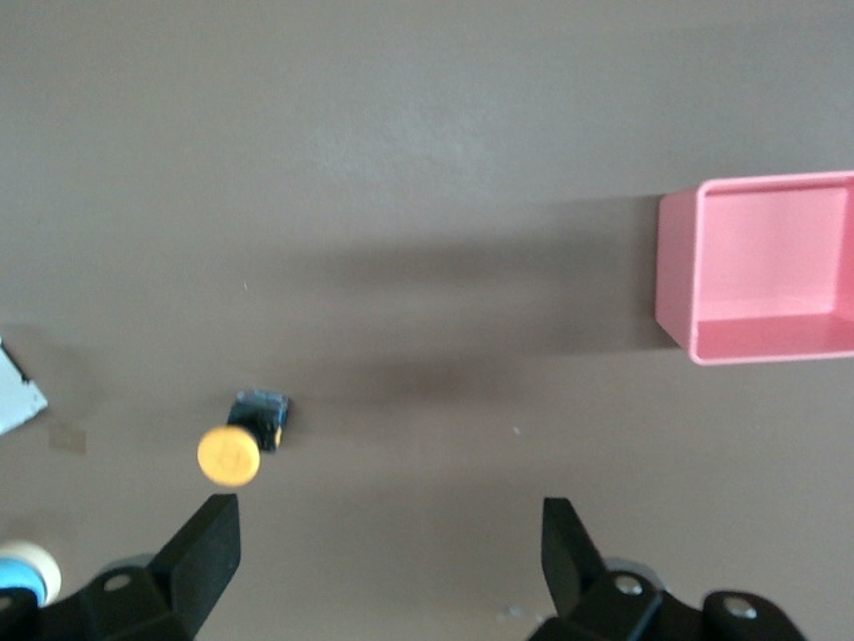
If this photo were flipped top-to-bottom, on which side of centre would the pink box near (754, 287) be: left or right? Right
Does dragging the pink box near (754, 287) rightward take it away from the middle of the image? Yes
